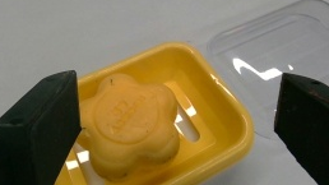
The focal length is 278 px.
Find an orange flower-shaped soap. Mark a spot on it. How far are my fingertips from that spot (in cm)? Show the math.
Where the fingertips would meet: pixel (174, 91), depth ~ 11.4 cm
Orange flower-shaped soap: pixel (132, 124), depth ~ 15.2 cm
Forward = object depth - fingertip depth = 15.2 - 11.4 = 3.8 cm
Right of the fingertips ~ -2.0 cm
Down from the fingertips ~ 2.1 cm
Distance = sqrt(forward**2 + right**2 + down**2) = sqrt(3.8**2 + (-2.0)**2 + 2.1**2) = 4.8 cm
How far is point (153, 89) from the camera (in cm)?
16.6
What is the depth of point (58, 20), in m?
0.264
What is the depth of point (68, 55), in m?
0.240
